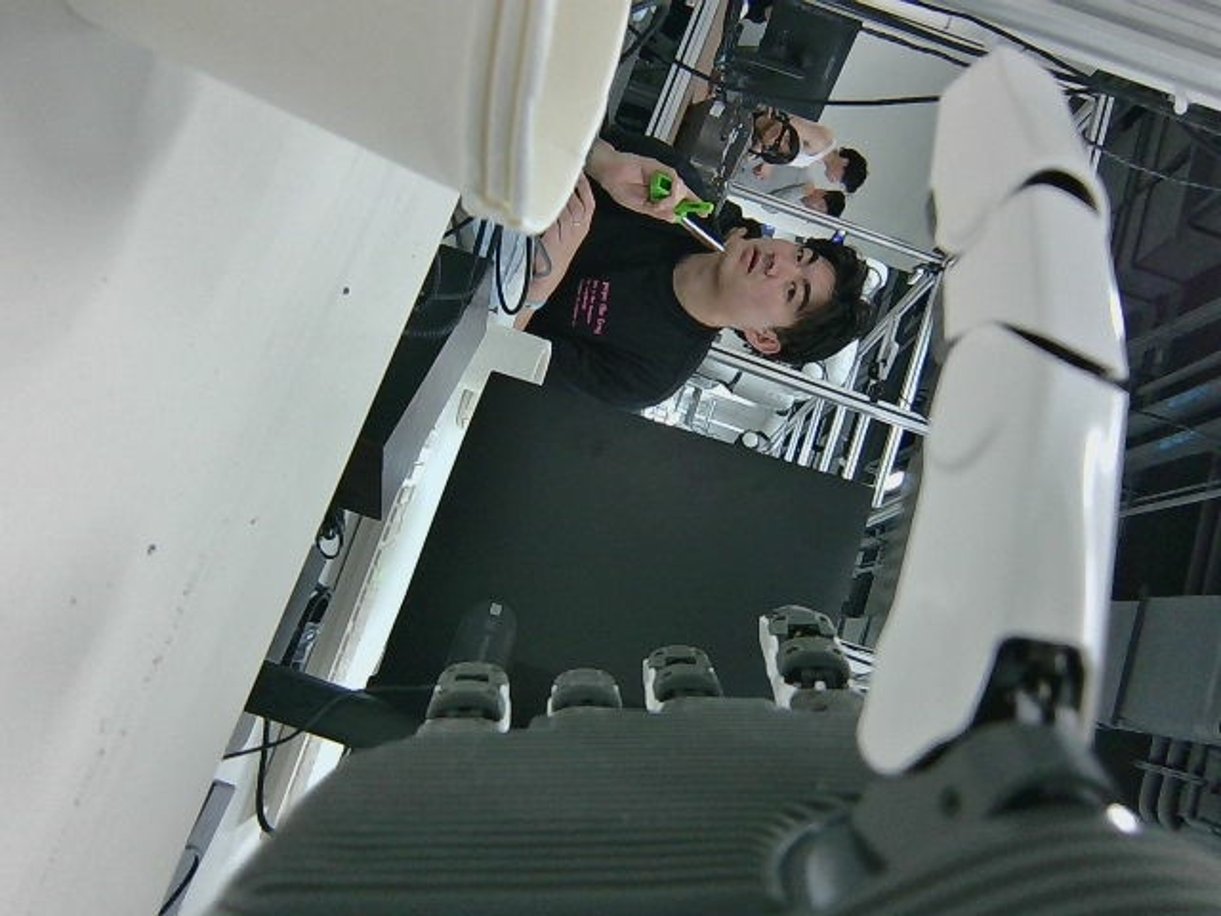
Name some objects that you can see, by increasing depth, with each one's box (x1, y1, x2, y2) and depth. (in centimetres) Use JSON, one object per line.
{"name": "white paper cup", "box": [69, 0, 630, 233], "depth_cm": 17.2}
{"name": "black panel", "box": [376, 378, 870, 721], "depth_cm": 66.6}

